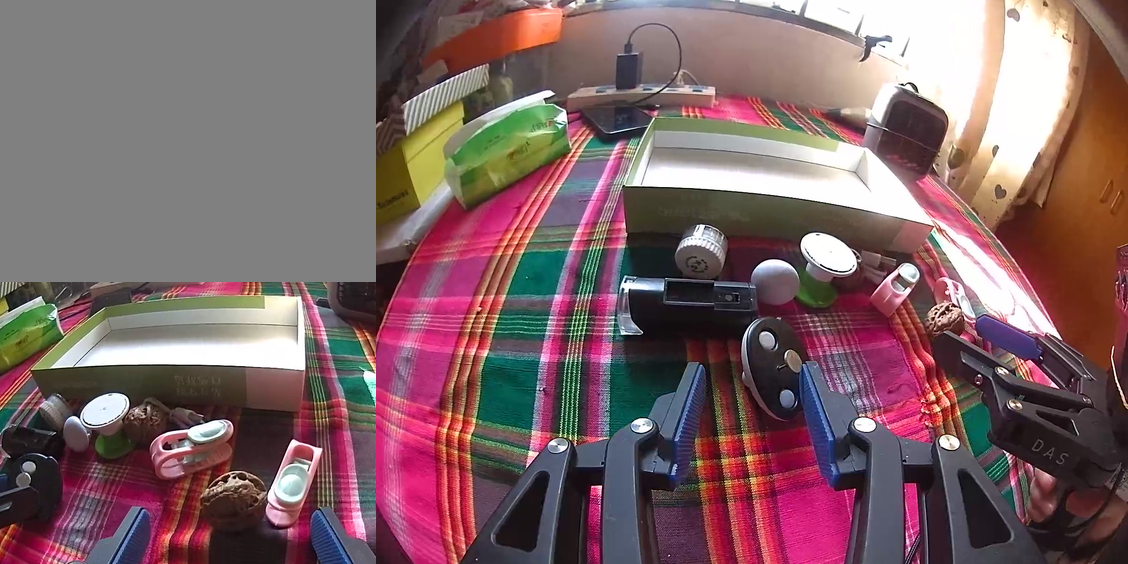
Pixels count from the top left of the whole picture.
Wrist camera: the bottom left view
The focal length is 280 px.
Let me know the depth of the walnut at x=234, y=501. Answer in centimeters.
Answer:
approximately 12.1 centimeters
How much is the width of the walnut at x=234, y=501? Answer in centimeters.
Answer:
approximately 3.0 centimeters
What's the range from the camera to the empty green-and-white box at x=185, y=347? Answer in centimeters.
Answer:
approximately 26.9 centimeters
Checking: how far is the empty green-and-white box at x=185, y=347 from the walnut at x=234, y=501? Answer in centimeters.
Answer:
approximately 19.5 centimeters
